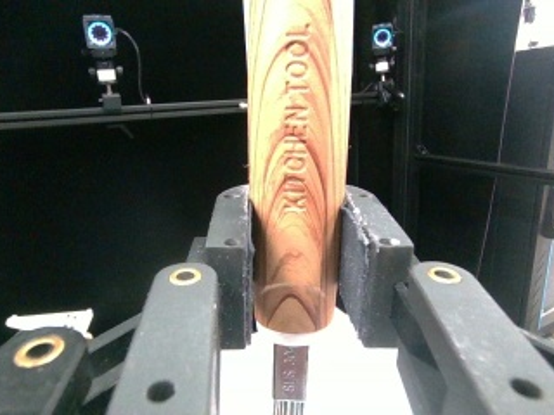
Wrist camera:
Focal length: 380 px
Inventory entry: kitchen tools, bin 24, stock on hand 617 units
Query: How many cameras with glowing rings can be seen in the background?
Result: There are two of them.
Query: Does the surface at 75,125 sit beyond the 60 inches mark from the camera? Reply YES or NO.
Result: NO.
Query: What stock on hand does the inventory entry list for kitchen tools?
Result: 617 units
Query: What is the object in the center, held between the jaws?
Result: A wood-grain kitchen tool handle
Query: Say how far the wooden handle at pixel 300,163 is from the surface at 75,125. Don't use digits.
Result: Thirty-seven inches.
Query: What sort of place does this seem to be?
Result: A dark, black-walled enclosure with cameras on rails
Query: Which of the surface at 305,261 and the surface at 497,180 is at the front, depth-wise?
Result: The surface at 305,261.
Query: What's the camera's distance to the wooden handle at pixel 300,163? Don't use digits.
Result: Four inches.
